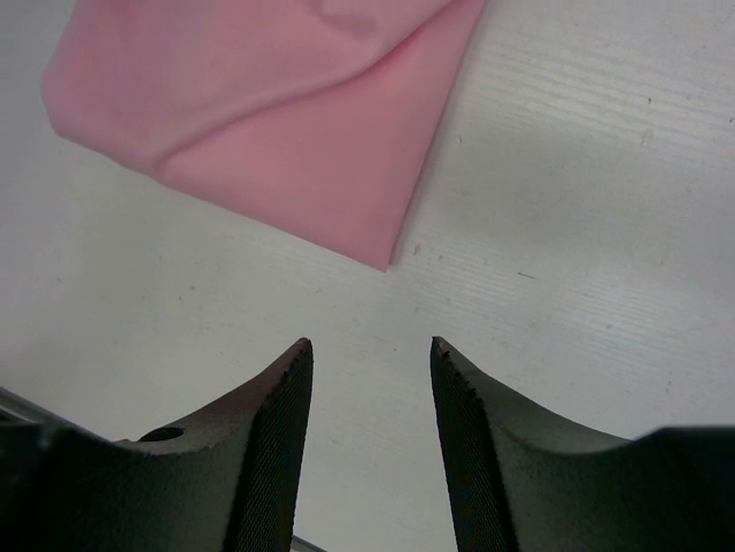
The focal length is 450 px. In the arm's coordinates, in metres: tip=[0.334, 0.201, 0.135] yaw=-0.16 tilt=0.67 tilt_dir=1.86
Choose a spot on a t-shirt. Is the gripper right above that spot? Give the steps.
T-shirt: pixel (264, 104)
Spot straight below the gripper: (444, 256)
Offset right in the image ≈ -0.102 m
Offset up in the image ≈ 0.085 m
Image right, in the arm's axes = (cos(yaw), sin(yaw)) = (cos(-0.16), sin(-0.16)) = (0.987, -0.159)
Image up, in the arm's axes = (-sin(yaw), cos(yaw)) = (0.159, 0.987)
Move = offset right * image right + offset up * image up = -0.102 * (0.987, -0.159) + 0.085 * (0.159, 0.987) = (-0.087, 0.100) m
Target = tip + move = (0.334, 0.201) + (-0.087, 0.100) = (0.247, 0.301) m
Length of the move = sqrt((-0.087)^2 + 0.100^2) = 0.133 m
Lined up (within 0.02 m)? 0.133 >= 0.02, so no
